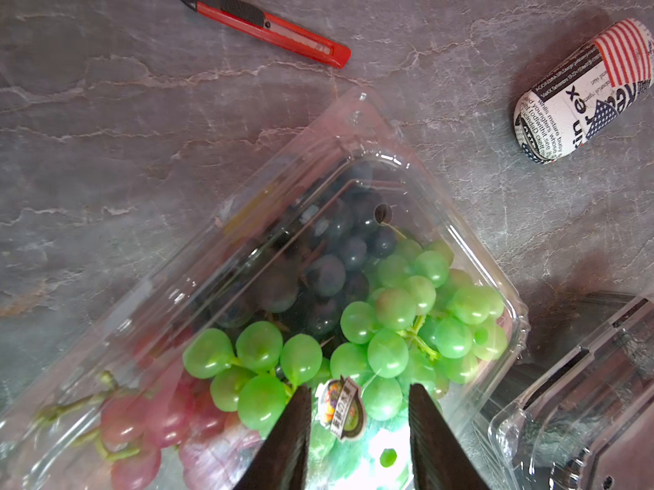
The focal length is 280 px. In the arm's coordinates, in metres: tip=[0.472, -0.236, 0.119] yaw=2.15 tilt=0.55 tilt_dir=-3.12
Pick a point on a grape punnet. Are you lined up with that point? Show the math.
Grape punnet: pixel (352, 297)
Where the gripper would land: (350, 381)
Error right in the image: about 0.008 m
Error up in the image: about 0.026 m
Image right, in the arm's axes = (cos(yaw), sin(yaw)) = (cos(2.15), sin(2.15)) = (-0.547, 0.837)
Image up, in the arm's axes = (-sin(yaw), cos(yaw)) = (-0.837, -0.547)
Move = error right * image right + error up * image up = 0.008 * (-0.547, 0.837) + 0.026 * (-0.837, -0.547) = (-0.026, -0.008) m
Goal = tip + move = (0.472, -0.236) + (-0.026, -0.008) = (0.446, -0.244) m
Distance to move = sqrt((-0.026)^2 + (-0.008)^2) = 0.027 m
Lined up (within 0.02 m)? 0.027 >= 0.02, so no
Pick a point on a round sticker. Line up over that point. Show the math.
Round sticker: pixel (340, 409)
Where the gripper would land: (350, 381)
Error right in the image: about -0.005 m
Error up in the image: about -0.009 m
Image right, in the arm's axes = (cos(yaw), sin(yaw)) = (cos(2.15), sin(2.15)) = (-0.547, 0.837)
Image up, in the arm's axes = (-sin(yaw), cos(yaw)) = (-0.837, -0.547)
Move = error right * image right + error up * image up = -0.005 * (-0.547, 0.837) + (-0.009) * (-0.837, -0.547) = (0.010, 0.001) m
Goal = tip + move = (0.472, -0.236) + (0.010, 0.001) = (0.482, -0.235) m
Distance to move = sqrt(0.010^2 + 0.001^2) = 0.010 m
Already lined up (within 0.02 m)? 0.010 < 0.02, so yes
